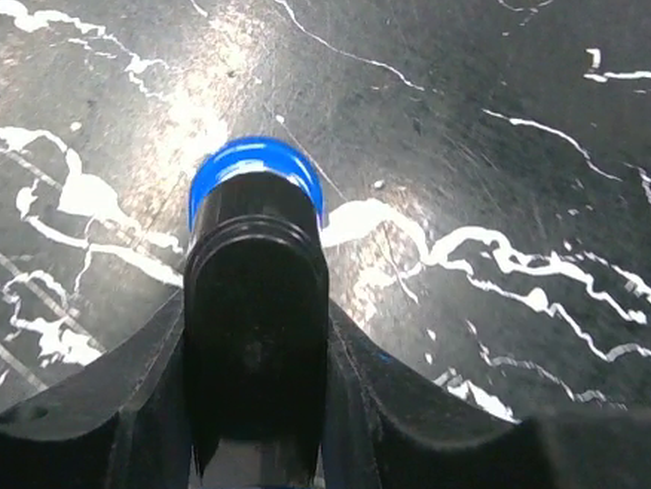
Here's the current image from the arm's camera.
**What's the camera's distance to the point at (303, 409)?**
12.0 cm

**I want to know how far the point at (547, 275) is from the camera.**
21.1 cm

**How far into the scene is the point at (278, 52), counting from the camera?**
19.0 cm

**At what distance from the camera does the point at (171, 14) appear?**
18.3 cm

**How far away does the point at (293, 2) sit from the point where this was shot?**
19.1 cm

**Q: distance between the point at (547, 275) and the point at (626, 387)?**
5.0 cm

**How far is the point at (198, 101) from where the picture was taken?**
18.6 cm

**How much distance separates the camera from the point at (626, 387)?**
21.8 cm

